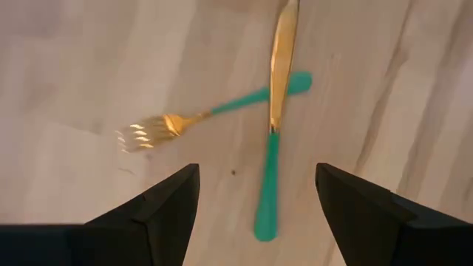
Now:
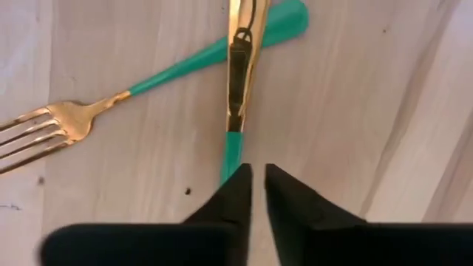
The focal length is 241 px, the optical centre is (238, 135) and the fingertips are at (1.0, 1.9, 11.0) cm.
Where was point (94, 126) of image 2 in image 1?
[186, 131]
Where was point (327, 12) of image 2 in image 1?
[322, 77]
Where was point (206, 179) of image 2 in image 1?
[247, 166]
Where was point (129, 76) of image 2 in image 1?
[211, 103]
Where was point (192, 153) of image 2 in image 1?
[239, 149]
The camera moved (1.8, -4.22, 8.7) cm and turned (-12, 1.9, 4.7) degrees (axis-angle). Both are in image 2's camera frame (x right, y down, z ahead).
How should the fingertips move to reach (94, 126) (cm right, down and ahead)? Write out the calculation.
Same point in image 1: (186, 131)
Lens distortion: small
Without the rotation = (186, 131) rotated by (12, -1.9, -4.7) degrees = (174, 84)
Disparity in x = 174 - 94 = 80 px
Pixels from centre = 174 - 238 = -64 px
Depth = (focal length · move right - pixels from centre · move ahead) / disparity = (241 · 1.8 - (-64) · 8.7) / 80 = (433.8 - (-556.8)) / 80 = 990.6 / 80 = 12.4 cm
Right of the camera = (x - centre x) · depth / focal length = (94 - 238) · 12.4 / 241 = -7.4 cm
Down from the camera = (y - centre y) · depth / focal length = (126 - 135) · 12.4 / 241 = -0.5 cm
From the fingertips = (right, down, depth) - fingertips = (-7.4, -0.5, 12.4) - (1.0, 1.9, 11.0) = (-8.4, -2.4, 1.4) cm
Between the fingers? no
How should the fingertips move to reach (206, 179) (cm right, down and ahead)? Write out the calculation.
Same point in image 1: (247, 166)
Lens distortion: small
Without the rotation = (247, 166) rotated by (12, -1.9, -4.7) degrees = (239, 115)
Disparity in y = 115 - 179 = -64 px
Pixels from centre = 115 - 135 = -20 px
Depth = (focal length · move down - pixels from centre · move ahead) / disparity = (241 · (-4.22) - (-20) · 8.7) / (-64) = (-1017.02 - (-174)) / (-64) = -843.02 / (-64) = 13.2 cm
Right of the camera = (x - centre x) · depth / focal length = (206 - 238) · 13.2 / 241 = -1.8 cm
Down from the camera = (y - centre y) · depth / focal length = (179 - 135) · 13.2 / 241 = 2.4 cm
From the fingertips = (right, down, depth) - fingertips = (-1.8, 2.4, 13.2) - (1.0, 1.9, 11.0) = (-2.8, 0.5, 2.2) cm
Between the fingers? no
